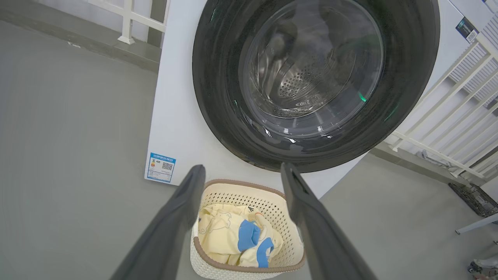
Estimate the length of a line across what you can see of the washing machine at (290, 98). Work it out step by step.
Physical span ≈ 55.5 cm
Opposite edges: (155, 98), (418, 98)
Apparent span = 418 - 155 = 263 px
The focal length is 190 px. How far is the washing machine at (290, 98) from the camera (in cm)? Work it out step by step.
Depth = focal length * physical span / apparent span = 190 * 55.5 / 263 = 40.1 cm
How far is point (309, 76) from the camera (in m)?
0.442
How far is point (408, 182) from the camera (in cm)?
138.4
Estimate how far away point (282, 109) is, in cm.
48.3
